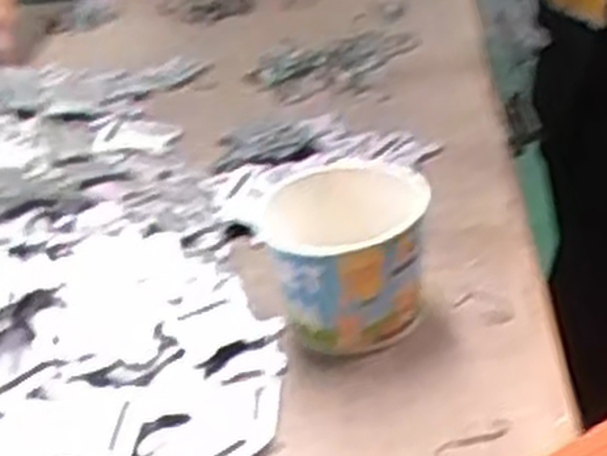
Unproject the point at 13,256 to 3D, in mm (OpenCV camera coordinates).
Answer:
(-164, 16, 597)

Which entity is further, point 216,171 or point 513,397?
point 216,171

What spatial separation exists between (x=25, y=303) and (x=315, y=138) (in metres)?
0.293

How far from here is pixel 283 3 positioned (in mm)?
1085

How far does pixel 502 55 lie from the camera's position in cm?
89.6

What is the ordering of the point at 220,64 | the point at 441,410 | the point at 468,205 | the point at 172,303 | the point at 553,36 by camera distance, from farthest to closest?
1. the point at 220,64
2. the point at 553,36
3. the point at 468,205
4. the point at 172,303
5. the point at 441,410

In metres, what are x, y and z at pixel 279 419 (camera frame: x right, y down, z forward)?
(-0.012, 0.098, 0.533)

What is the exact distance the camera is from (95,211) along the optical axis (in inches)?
27.31

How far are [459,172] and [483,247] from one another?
0.112 metres

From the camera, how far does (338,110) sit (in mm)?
841

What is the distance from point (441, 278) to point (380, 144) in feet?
0.614

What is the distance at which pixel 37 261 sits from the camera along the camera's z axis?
60.5cm

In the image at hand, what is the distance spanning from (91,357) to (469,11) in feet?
1.956

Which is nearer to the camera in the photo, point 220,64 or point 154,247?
point 154,247

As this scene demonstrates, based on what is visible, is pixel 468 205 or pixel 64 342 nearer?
pixel 64 342

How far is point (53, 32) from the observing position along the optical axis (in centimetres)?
108.8

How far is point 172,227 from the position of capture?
2.275 feet

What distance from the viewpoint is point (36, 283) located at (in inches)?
23.27

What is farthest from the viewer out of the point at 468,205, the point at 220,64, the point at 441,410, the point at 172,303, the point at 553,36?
the point at 220,64

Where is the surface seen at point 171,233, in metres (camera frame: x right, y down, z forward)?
(-0.085, 0.004, 0.673)

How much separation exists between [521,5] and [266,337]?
464mm

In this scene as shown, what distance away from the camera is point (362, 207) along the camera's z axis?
561 millimetres

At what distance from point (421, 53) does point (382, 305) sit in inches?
17.08
